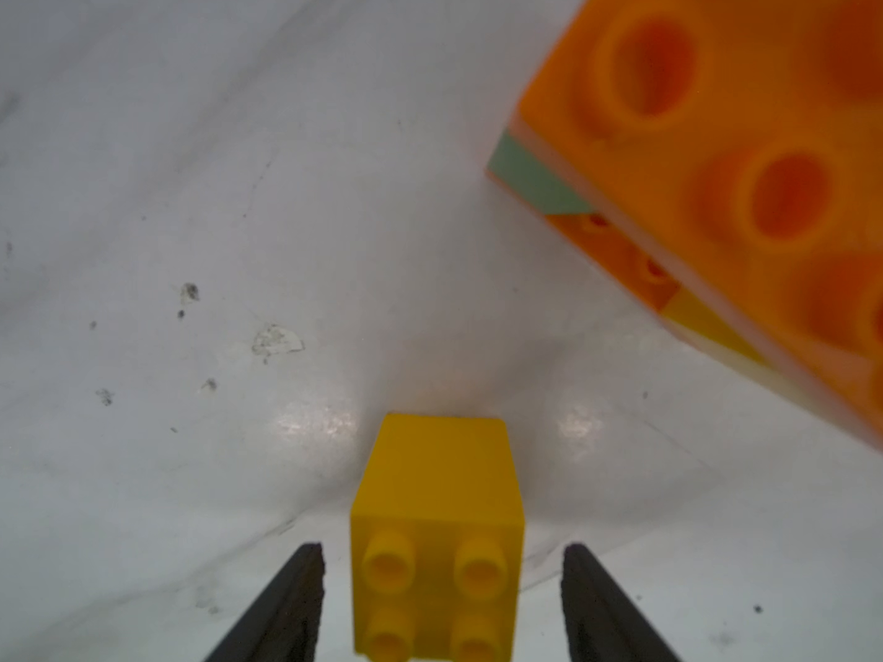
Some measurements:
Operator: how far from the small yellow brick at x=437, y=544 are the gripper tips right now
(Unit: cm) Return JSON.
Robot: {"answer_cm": 2.8}
